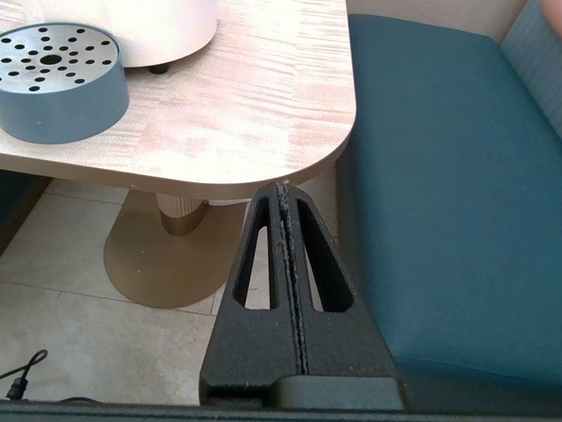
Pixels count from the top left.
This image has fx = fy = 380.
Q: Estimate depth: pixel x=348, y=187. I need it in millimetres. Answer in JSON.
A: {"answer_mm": 888}
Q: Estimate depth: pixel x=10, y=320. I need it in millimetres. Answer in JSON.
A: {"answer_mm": 895}
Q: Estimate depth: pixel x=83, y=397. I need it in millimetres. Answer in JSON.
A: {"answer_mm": 832}
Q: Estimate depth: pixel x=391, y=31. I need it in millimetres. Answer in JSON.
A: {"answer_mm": 1202}
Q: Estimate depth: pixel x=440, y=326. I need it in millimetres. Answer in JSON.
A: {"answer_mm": 598}
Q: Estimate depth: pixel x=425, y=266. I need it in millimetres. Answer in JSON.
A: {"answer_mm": 660}
